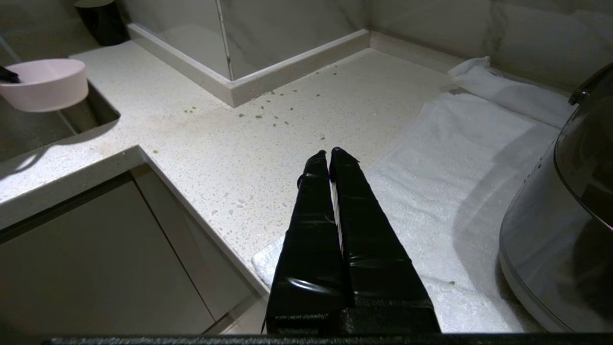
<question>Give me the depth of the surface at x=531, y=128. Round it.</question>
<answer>around 49 cm</answer>
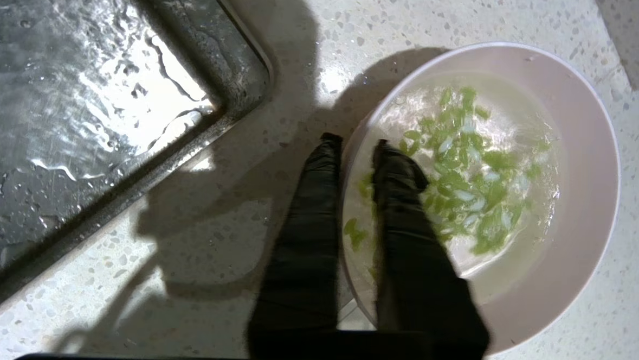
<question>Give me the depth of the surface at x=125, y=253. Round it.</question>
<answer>around 13 cm</answer>
